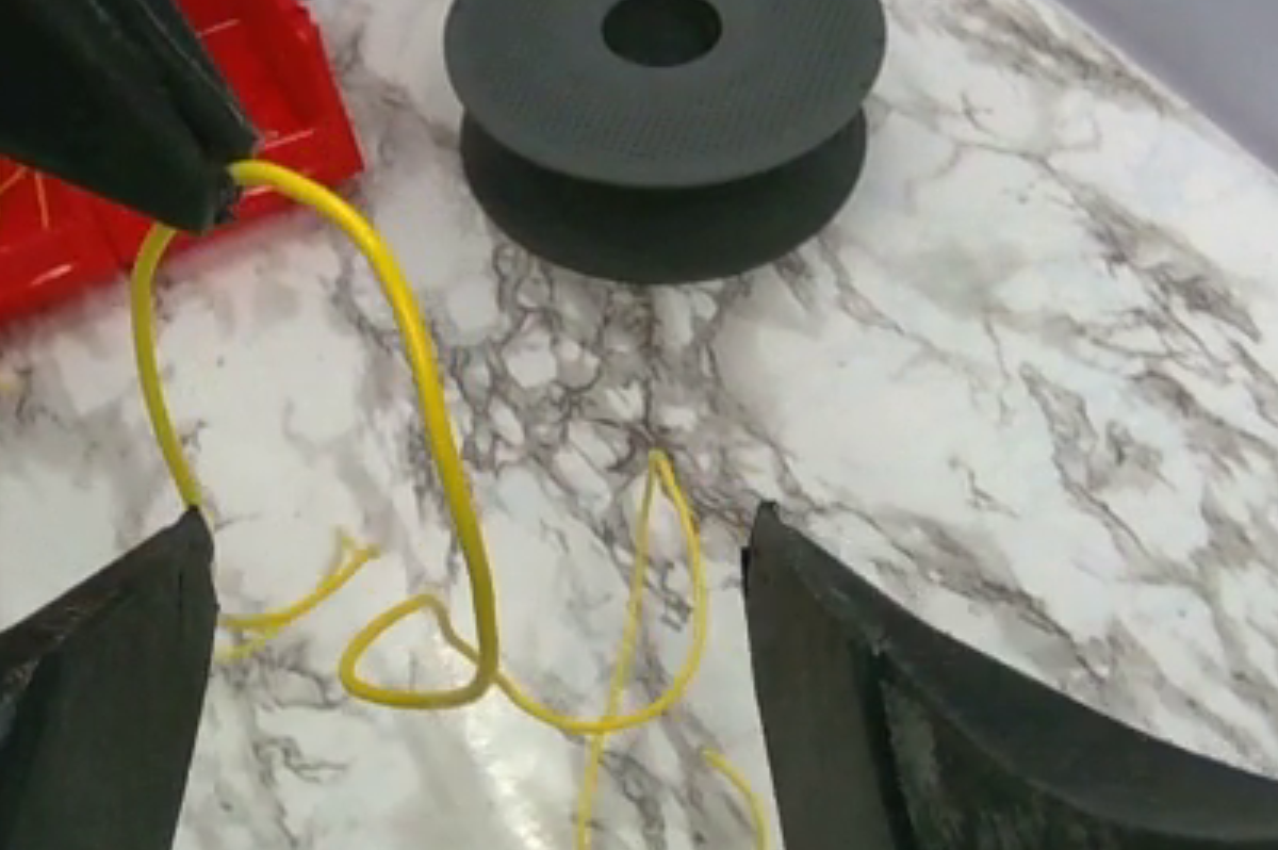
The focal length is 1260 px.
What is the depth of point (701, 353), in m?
0.545
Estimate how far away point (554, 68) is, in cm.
56.0
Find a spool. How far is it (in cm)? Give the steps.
Pixel: (666, 55)
Endpoints: (458, 89), (867, 89)
Size in pixels = 867 - 458 = 409 px
Real size: about 17.7 cm
Distance from the camera = focal length * real size / size in pixels = 1260 * 17.7 / 409 = 54.5 cm
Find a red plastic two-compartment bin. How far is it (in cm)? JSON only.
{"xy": [55, 241], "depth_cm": 55.6}
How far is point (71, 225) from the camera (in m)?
0.556
